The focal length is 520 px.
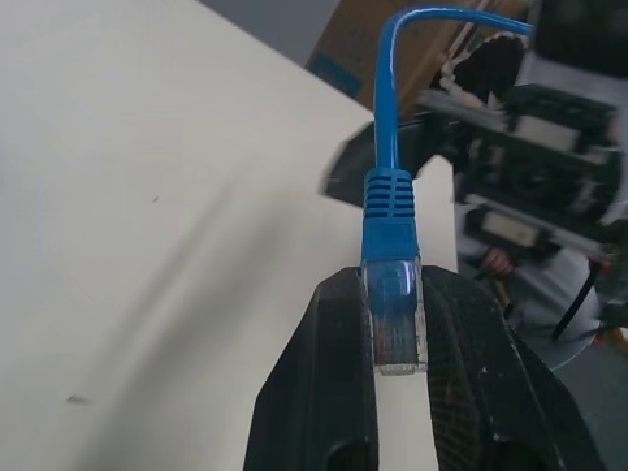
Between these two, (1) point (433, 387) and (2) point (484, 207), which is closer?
(1) point (433, 387)

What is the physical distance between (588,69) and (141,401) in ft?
0.625

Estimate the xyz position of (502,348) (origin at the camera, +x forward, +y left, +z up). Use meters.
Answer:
(0.068, -0.026, -0.015)

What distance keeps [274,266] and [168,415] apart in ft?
0.355

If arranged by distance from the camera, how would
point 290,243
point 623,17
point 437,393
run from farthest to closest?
point 290,243 > point 623,17 > point 437,393

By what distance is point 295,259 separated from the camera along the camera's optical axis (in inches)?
11.16

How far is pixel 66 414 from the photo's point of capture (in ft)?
0.530

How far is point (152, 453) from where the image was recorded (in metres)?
0.164

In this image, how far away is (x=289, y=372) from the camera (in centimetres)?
6.8

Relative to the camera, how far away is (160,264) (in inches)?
9.07

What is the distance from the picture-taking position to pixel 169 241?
245 mm

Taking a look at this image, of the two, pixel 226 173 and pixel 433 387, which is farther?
pixel 226 173

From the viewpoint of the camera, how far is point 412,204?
0.101 m

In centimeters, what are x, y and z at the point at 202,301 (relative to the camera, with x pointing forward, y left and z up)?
(22.6, 4.8, -2.9)

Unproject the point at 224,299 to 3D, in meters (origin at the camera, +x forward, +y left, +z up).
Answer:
(0.232, 0.040, -0.029)

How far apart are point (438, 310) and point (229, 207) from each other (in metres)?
0.223

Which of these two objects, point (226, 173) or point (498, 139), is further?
point (226, 173)

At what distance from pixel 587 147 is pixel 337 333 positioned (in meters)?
0.134

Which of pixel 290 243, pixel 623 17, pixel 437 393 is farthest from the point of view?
pixel 290 243

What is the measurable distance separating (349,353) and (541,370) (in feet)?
0.083

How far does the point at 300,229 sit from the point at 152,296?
114mm

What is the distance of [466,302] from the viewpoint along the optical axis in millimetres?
80

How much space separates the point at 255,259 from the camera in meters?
0.266
